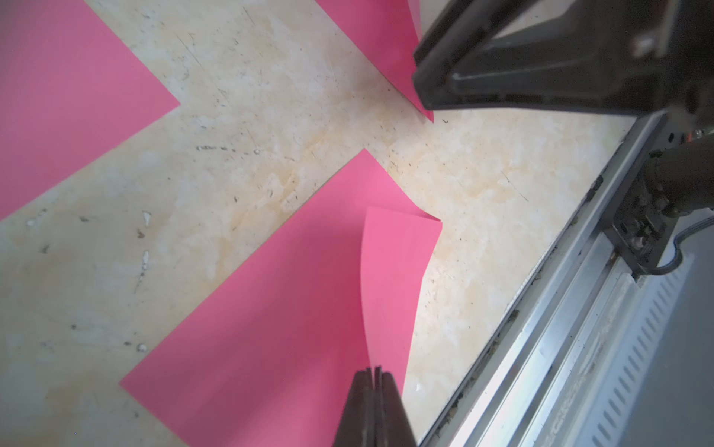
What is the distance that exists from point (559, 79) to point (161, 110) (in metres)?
0.195

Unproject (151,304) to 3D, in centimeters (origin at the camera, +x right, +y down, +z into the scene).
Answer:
(-11.0, 3.5, 12.9)

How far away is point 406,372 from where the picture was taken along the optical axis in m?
0.165

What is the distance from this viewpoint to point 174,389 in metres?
0.127

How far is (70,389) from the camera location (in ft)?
0.380

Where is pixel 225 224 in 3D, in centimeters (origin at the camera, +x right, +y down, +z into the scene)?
(-8.0, -0.4, 14.5)

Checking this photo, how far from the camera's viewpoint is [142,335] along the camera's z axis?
12.7cm

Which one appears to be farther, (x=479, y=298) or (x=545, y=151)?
(x=545, y=151)

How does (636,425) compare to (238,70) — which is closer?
(238,70)

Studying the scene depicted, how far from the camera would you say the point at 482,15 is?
0.264 feet

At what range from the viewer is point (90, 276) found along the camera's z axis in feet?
0.407

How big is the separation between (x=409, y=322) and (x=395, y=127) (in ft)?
0.433

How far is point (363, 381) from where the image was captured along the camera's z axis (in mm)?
84

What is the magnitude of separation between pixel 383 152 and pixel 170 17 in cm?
15.3

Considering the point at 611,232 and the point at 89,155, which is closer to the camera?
the point at 89,155

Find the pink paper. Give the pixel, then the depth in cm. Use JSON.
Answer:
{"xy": [270, 310], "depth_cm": 14.5}

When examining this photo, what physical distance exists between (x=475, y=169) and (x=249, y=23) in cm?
19.3

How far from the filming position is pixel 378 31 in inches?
7.71
